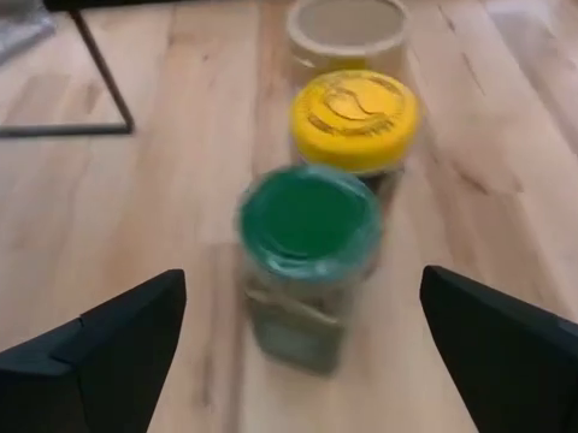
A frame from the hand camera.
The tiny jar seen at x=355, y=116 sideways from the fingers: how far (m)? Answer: right by 0.020 m
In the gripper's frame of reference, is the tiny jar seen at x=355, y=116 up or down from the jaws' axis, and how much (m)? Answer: up by 0.043 m
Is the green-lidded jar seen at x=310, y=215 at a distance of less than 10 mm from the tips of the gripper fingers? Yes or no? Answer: no
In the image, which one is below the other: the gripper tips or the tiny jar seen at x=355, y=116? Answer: the gripper tips
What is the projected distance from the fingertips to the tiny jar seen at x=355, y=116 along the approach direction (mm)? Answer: 49 mm
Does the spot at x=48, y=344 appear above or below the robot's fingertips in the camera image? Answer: below
